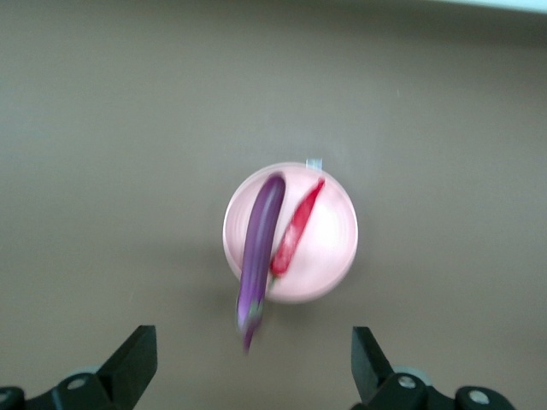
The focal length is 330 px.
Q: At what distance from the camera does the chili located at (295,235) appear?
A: It's about 48.1 cm away.
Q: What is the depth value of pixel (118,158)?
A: 51.3 cm from the camera.
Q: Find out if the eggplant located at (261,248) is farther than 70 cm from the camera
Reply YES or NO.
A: NO
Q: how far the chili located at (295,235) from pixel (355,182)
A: Close to 12.3 cm.
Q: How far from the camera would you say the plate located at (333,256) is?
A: It's roughly 50.0 cm from the lens.
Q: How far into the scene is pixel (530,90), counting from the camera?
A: Close to 48.9 cm.
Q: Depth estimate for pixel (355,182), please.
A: Looks like 50.3 cm.
